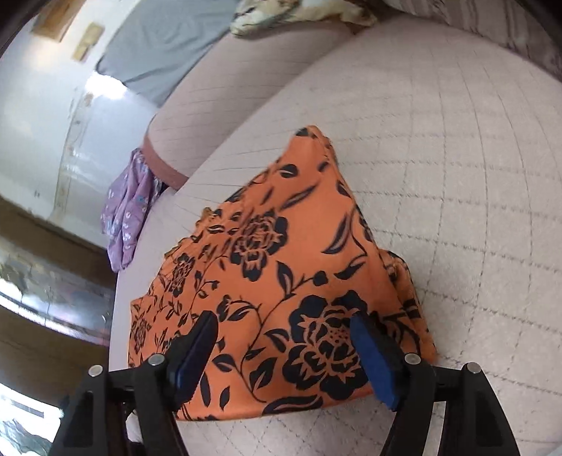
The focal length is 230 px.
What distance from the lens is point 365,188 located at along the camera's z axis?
191 millimetres

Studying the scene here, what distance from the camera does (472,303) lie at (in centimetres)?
9.6

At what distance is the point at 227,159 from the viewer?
44.9cm

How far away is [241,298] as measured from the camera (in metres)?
0.203

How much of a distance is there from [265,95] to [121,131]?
2.393 ft

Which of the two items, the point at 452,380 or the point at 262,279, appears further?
the point at 262,279

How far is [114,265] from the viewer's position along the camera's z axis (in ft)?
2.474

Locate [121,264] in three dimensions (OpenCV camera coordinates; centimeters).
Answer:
(-64.1, 13.2, 75.3)

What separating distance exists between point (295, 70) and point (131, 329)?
26.39 inches

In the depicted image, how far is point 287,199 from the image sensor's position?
8.69 inches

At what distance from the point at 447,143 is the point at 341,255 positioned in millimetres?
136

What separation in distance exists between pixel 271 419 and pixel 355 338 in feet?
0.404

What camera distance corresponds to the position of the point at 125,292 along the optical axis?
64.7 centimetres

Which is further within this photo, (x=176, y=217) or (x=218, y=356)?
(x=176, y=217)

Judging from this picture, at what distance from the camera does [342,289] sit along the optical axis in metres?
0.139

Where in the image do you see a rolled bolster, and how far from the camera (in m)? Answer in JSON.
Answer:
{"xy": [218, 100], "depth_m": 0.528}

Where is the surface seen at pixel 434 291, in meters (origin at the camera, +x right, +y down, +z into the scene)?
(0.096, 0.037, 0.117)

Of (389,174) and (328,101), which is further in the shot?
(328,101)
